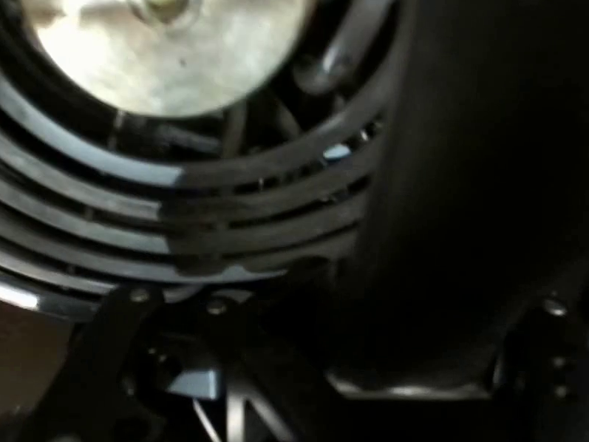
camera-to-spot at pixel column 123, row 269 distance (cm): 15.5
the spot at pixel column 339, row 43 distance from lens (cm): 12.0
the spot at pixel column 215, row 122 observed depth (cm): 13.3
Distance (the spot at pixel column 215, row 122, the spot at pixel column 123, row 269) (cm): 5.4
